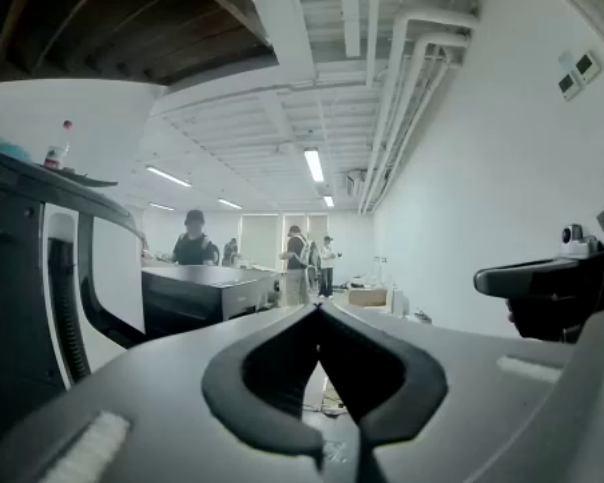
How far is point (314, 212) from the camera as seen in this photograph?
4.86 m

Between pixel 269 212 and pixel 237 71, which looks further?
pixel 269 212

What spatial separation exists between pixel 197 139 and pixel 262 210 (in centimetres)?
258.3

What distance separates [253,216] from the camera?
5.23 meters

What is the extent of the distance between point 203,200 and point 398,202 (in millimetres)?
4444

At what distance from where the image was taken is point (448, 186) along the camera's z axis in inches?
56.83

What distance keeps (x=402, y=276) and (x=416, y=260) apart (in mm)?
602

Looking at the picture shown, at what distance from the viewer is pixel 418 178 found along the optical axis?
2108mm

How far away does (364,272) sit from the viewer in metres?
4.56

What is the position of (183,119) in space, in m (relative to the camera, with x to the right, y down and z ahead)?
(-1.664, -1.597, 2.254)

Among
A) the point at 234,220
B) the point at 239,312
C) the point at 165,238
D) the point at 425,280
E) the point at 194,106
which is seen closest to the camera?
the point at 239,312

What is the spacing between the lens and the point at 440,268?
167.7 centimetres

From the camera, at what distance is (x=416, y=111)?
4.970 ft

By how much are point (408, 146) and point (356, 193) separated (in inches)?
74.56

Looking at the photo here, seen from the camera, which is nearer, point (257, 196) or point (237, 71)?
point (237, 71)

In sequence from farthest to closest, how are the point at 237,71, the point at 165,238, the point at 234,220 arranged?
1. the point at 234,220
2. the point at 165,238
3. the point at 237,71

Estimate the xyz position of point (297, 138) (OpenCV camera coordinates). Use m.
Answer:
(-0.087, -1.511, 2.721)

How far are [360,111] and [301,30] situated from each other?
137.2cm

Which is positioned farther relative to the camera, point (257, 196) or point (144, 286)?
point (257, 196)

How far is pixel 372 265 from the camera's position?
4530mm

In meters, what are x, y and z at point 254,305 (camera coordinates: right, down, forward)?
(-0.191, 0.261, 0.811)

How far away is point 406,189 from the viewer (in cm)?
254.7

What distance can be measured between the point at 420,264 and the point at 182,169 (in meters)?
4.62
